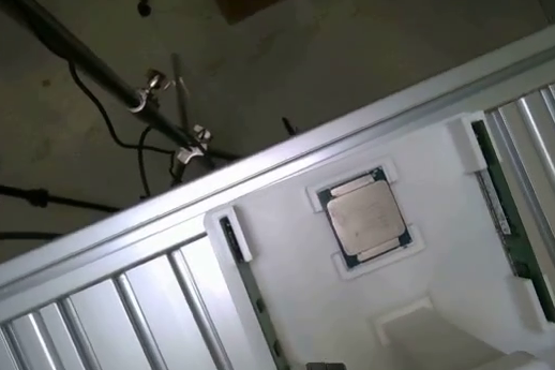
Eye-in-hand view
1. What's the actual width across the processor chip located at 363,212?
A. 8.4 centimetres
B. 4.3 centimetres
B. 4.3 centimetres
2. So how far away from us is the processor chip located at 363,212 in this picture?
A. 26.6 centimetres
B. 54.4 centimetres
A. 26.6 centimetres
